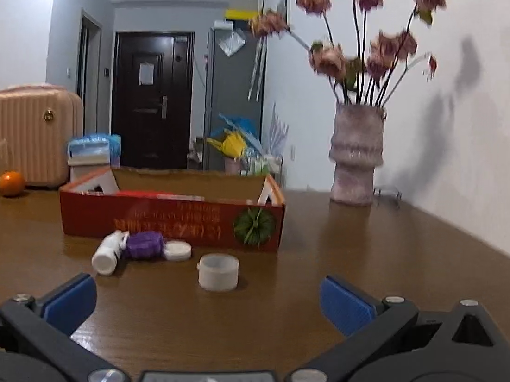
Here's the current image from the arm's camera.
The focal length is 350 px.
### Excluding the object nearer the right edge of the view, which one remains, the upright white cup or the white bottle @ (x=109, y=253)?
The white bottle.

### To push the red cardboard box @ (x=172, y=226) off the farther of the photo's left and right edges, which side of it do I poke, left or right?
Left.

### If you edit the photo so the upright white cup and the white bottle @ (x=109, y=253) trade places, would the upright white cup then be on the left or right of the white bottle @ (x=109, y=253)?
Left.

